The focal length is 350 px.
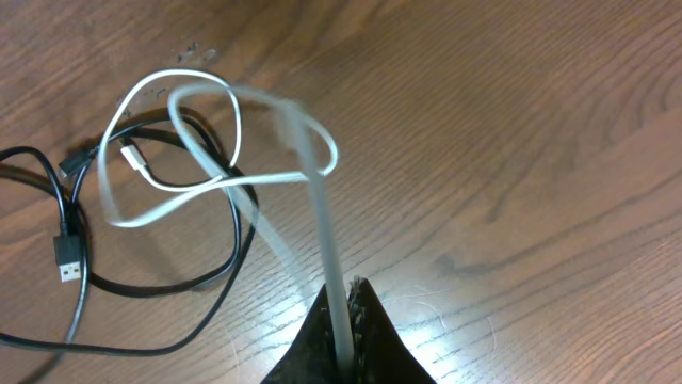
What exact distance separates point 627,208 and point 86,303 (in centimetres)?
43.9

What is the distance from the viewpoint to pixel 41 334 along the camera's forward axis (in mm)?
264

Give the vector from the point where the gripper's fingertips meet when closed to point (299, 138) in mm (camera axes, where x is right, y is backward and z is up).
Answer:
(-28, -165, 74)

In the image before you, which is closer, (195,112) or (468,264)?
(195,112)

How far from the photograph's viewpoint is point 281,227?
26.7 cm

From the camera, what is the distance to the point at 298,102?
10.11 inches

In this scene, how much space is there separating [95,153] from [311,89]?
165 mm

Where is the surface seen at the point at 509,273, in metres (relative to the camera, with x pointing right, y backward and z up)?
(0.142, -0.283, -0.069)

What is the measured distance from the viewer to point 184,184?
25.8 centimetres

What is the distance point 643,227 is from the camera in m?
0.286

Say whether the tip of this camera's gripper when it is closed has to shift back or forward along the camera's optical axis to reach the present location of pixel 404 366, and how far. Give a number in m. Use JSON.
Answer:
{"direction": "back", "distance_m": 0.039}

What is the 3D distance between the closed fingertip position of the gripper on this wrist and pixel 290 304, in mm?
192

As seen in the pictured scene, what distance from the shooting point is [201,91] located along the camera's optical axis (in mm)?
252

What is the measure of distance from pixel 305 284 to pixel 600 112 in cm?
27.1

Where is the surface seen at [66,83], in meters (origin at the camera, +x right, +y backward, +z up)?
(-0.194, -0.245, 0.076)

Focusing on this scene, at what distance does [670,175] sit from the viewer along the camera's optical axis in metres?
0.282

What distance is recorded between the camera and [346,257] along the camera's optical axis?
0.895ft

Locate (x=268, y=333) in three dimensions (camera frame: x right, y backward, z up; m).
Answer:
(-0.056, -0.276, -0.114)

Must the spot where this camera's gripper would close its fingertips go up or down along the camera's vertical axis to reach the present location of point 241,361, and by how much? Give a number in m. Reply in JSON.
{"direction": "down", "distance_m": 0.103}

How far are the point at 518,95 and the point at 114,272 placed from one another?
34.0 centimetres

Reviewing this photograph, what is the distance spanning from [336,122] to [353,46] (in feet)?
0.186

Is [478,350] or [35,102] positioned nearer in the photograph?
[35,102]

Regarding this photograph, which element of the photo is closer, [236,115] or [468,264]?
[236,115]

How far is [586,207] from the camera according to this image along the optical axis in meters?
0.281

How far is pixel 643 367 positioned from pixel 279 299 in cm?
32.3
